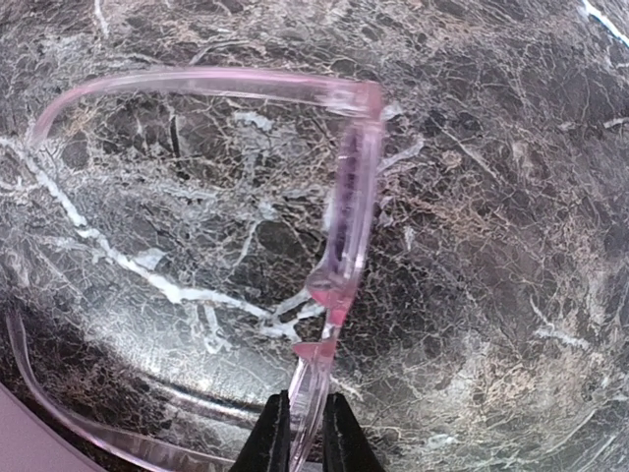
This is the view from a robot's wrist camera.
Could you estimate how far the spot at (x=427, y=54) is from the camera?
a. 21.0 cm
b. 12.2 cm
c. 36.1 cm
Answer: b.
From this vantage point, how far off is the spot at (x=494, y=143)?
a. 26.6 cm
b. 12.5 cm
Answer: b.
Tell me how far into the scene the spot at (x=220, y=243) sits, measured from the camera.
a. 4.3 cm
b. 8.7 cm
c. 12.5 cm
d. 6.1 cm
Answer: c.
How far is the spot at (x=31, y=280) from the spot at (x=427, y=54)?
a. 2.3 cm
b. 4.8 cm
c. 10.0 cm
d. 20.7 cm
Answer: d.
